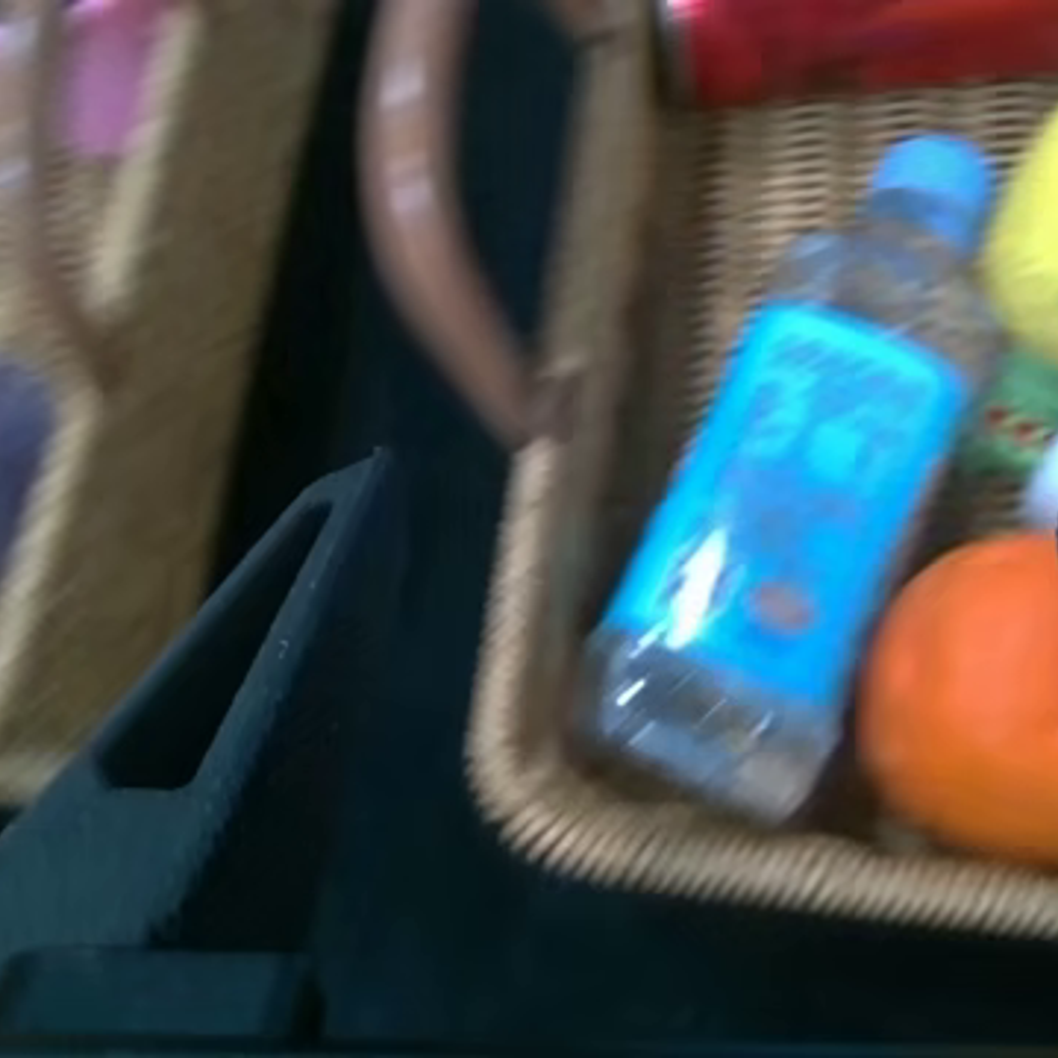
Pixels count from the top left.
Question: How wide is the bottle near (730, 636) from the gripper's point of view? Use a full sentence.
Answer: The true width of the bottle near (730, 636) is 5.1 cm.

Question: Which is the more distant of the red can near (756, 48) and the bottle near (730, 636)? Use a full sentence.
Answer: In this photo, of the red can near (756, 48) and the bottle near (730, 636), the more distant one is the red can.

